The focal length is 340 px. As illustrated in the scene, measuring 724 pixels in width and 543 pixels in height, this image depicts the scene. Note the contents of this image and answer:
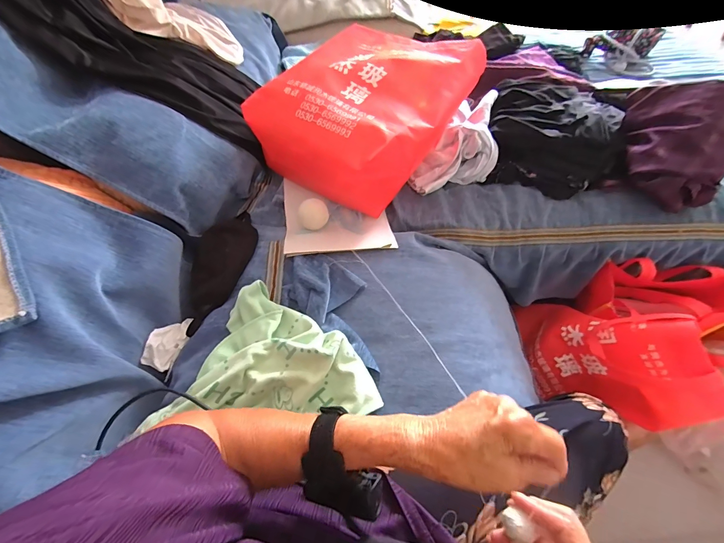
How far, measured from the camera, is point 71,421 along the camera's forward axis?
403mm

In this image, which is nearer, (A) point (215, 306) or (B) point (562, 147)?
(A) point (215, 306)

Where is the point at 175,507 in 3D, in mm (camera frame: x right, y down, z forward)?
(-98, 124, 178)

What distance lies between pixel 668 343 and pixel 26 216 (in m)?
0.943

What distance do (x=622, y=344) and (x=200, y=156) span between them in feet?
2.652

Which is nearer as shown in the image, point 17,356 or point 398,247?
point 17,356

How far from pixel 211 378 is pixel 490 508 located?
36.2 centimetres

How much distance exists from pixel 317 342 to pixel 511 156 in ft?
1.692

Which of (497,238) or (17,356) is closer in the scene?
(17,356)

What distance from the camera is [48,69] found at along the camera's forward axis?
0.558 m

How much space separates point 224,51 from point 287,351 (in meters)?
0.754

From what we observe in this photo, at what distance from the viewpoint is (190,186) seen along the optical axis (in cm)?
58.9

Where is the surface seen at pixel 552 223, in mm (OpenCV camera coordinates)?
(357, -90, 630)

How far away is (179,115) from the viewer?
2.056 ft

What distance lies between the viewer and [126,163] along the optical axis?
56.4 centimetres

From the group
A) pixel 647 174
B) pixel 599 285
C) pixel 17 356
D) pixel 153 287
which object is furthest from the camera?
pixel 599 285

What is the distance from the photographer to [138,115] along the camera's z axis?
58.6 cm

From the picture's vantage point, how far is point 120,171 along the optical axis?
22.16 inches

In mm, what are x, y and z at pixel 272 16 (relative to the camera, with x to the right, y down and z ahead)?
(-291, -834, 1100)

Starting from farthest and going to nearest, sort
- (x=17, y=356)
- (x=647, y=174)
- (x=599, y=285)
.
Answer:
(x=599, y=285)
(x=647, y=174)
(x=17, y=356)

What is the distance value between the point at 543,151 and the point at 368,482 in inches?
24.76

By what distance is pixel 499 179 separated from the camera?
0.672 metres

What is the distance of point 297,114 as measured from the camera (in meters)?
0.589
